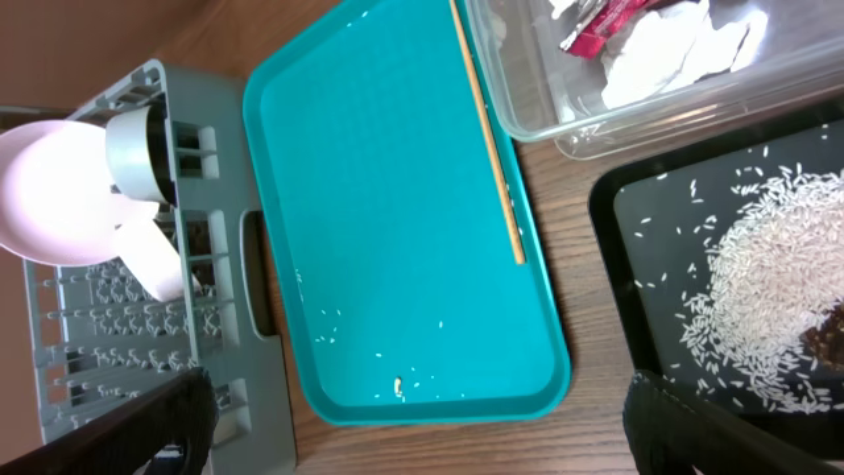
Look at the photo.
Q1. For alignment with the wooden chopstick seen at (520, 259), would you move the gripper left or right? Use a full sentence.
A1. Horizontally, the wooden chopstick seen at (520, 259) is offset from the gripper to the right.

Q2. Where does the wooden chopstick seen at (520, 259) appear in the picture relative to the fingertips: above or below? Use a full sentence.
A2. In the picture, the wooden chopstick seen at (520, 259) is above the fingertips.

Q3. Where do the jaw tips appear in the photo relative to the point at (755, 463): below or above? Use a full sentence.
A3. The jaw tips appear above the point at (755, 463) in the photo.

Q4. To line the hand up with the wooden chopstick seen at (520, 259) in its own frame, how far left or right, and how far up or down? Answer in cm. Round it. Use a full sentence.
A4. To line the gripper up with the wooden chopstick seen at (520, 259) in its own frame, it should move 8 cm to the right and 9 cm down.

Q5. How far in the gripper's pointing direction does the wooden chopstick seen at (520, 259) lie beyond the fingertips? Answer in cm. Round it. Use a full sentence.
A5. Along the gripper's pointing direction, the wooden chopstick seen at (520, 259) lies ahead of the fingertips by 24 cm.

